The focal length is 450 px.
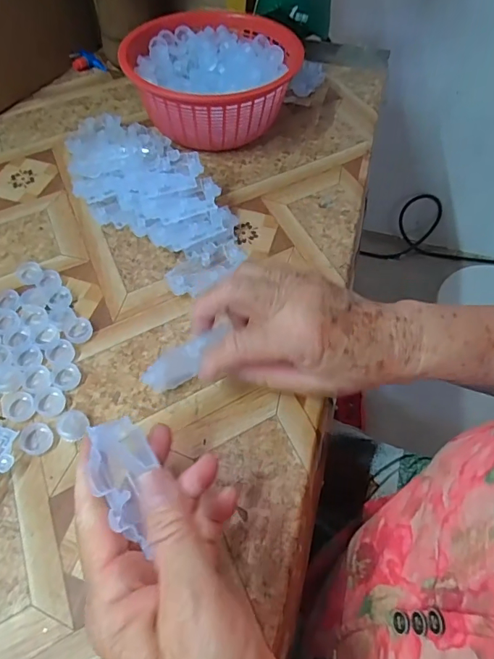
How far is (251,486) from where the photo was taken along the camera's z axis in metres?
0.29

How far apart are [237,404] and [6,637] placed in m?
0.18

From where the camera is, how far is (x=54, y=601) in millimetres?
252

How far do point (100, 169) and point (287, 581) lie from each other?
376 mm

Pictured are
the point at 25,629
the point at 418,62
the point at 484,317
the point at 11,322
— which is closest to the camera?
the point at 25,629

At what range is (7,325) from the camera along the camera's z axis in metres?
0.35

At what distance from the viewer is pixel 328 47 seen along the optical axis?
0.69 meters

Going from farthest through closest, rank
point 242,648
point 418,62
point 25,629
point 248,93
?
1. point 418,62
2. point 248,93
3. point 25,629
4. point 242,648

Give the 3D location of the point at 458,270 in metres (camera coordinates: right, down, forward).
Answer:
(0.674, -0.189, 1.455)

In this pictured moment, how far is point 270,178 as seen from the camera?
471 millimetres

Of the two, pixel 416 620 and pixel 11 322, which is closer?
pixel 416 620

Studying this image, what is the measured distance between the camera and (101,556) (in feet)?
0.66

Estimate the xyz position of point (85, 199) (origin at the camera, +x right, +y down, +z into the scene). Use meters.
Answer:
(-0.156, -0.125, 0.423)

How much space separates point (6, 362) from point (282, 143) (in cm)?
37.7

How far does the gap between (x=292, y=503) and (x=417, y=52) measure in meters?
1.28

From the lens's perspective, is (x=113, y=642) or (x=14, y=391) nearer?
(x=113, y=642)

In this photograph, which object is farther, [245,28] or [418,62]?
[418,62]

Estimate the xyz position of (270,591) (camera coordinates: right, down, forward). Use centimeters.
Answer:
(1.3, 14.8, 26.0)

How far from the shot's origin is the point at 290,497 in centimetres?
28.9

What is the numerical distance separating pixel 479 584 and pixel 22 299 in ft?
1.18

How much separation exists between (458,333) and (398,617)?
0.17 meters

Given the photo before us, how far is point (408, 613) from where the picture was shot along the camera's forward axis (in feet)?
0.84

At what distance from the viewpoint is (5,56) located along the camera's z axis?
20.26 inches
